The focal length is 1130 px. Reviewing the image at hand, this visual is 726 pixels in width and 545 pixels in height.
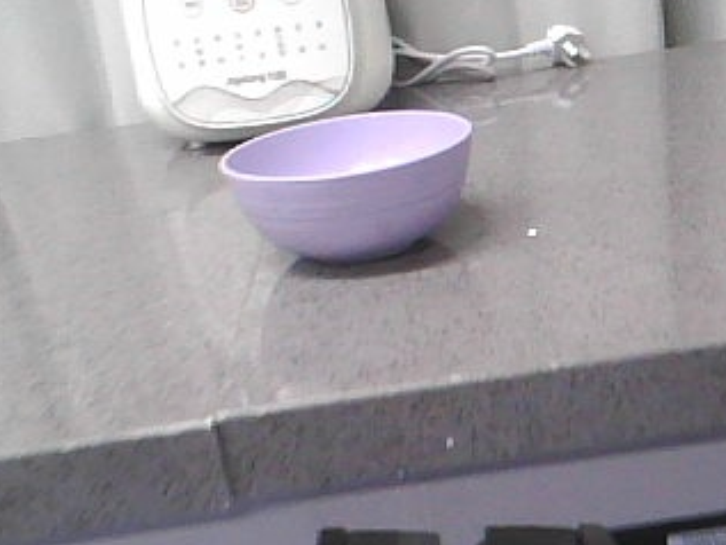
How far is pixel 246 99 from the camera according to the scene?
0.869 m

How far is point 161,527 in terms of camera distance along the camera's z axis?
0.478 metres

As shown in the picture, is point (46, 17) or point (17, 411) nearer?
point (17, 411)

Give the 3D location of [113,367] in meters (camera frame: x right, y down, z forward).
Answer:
(-0.111, 0.043, 0.523)

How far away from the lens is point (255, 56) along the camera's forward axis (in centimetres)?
86.0

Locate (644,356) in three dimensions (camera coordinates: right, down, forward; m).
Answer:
(0.113, 0.033, 0.445)

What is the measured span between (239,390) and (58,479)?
0.078 meters

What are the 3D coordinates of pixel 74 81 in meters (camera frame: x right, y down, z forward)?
(-0.261, -0.174, 1.075)

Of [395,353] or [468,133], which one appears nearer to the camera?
[395,353]

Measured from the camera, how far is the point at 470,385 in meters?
0.449

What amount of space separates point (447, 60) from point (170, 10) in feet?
0.907

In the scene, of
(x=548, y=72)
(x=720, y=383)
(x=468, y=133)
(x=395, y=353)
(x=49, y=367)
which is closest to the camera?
(x=720, y=383)

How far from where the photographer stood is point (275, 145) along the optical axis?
654 millimetres

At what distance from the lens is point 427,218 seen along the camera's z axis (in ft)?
1.907

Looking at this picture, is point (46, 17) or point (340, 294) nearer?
point (340, 294)

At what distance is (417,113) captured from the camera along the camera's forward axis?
25.68 inches

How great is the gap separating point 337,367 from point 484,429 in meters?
0.068

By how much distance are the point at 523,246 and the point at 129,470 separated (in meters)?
0.235

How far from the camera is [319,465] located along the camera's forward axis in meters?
0.461

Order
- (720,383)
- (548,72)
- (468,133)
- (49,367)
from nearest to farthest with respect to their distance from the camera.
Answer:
1. (720,383)
2. (49,367)
3. (468,133)
4. (548,72)

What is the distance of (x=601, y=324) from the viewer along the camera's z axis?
1.568ft

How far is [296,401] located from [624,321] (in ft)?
0.468

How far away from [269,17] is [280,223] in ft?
1.050
